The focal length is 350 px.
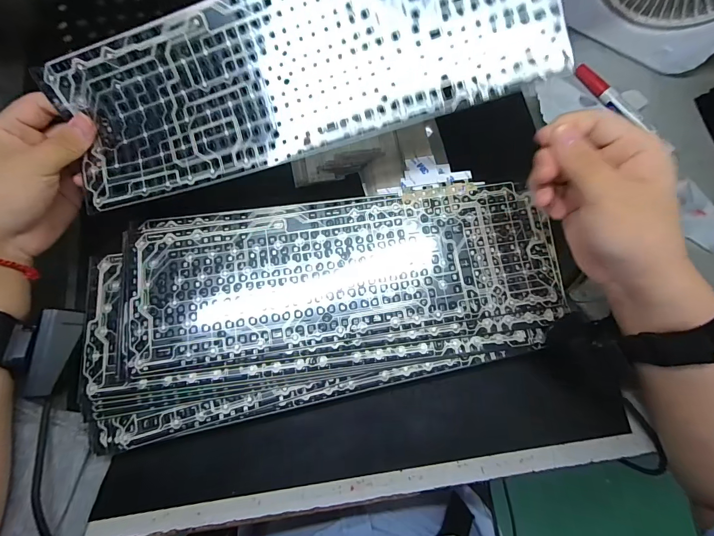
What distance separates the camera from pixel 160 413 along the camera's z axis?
0.278 meters

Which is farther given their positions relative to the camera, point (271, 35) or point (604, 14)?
point (604, 14)

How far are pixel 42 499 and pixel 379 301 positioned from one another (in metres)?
0.300

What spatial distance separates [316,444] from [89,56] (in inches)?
13.86

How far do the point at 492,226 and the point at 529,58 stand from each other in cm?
13.4

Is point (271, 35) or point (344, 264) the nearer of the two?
point (271, 35)

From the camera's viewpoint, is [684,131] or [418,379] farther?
[684,131]

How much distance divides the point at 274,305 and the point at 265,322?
1.6cm

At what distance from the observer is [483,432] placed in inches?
12.19

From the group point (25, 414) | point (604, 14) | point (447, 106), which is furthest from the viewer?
point (604, 14)

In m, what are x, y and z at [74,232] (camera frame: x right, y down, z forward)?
(-0.259, -0.032, 0.325)

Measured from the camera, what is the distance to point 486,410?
1.029ft

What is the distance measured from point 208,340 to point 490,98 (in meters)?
0.281

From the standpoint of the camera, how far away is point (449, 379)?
320 mm

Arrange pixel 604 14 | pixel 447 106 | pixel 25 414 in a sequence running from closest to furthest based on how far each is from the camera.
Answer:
pixel 447 106 → pixel 25 414 → pixel 604 14

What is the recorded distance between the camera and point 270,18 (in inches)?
9.89

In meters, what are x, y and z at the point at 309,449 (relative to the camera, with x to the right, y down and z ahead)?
(-0.041, 0.156, 0.305)

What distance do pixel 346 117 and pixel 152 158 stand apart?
0.160 meters

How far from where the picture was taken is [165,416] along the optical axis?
0.278 meters

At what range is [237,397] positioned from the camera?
28.5cm

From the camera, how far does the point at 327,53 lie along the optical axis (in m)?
0.253

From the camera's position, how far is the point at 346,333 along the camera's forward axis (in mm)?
299

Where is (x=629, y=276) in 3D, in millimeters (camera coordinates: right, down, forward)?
(186, 6, 243)
